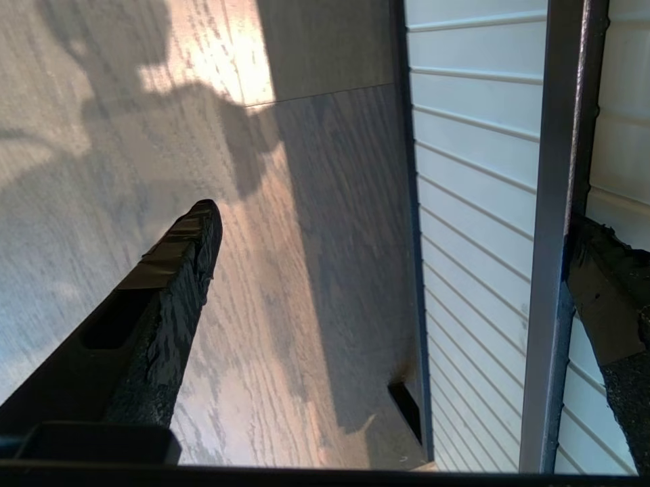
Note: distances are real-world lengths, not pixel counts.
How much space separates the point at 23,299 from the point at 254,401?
0.226 metres

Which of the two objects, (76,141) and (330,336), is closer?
(76,141)

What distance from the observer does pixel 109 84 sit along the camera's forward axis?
0.315 metres

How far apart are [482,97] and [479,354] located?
13.2 cm

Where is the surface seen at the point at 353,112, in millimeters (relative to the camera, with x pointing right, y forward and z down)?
(24, 366, -110)

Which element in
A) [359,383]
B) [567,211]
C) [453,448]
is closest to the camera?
[567,211]

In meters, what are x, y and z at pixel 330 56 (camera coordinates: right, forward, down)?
(0.005, 0.345, -0.148)

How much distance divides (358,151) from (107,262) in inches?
8.96

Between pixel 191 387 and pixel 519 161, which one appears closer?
pixel 519 161

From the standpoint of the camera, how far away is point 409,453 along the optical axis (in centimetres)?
55.1

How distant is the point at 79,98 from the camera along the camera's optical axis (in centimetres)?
31.4

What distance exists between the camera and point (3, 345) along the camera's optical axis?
1.200ft

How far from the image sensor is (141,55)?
1.028 ft

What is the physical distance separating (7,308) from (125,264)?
9.5 cm

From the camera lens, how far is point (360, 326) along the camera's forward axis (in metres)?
0.452

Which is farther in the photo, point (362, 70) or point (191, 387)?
point (191, 387)

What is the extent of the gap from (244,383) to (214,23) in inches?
12.75

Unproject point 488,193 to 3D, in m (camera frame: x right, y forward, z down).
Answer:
(0.071, 0.184, -0.021)

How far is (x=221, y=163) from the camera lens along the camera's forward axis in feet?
1.165

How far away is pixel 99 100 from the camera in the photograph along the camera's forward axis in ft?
1.041

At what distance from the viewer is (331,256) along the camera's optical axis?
41.2 centimetres

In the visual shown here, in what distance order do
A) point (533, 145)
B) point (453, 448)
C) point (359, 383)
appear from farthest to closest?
point (359, 383), point (453, 448), point (533, 145)

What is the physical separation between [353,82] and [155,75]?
0.150 meters
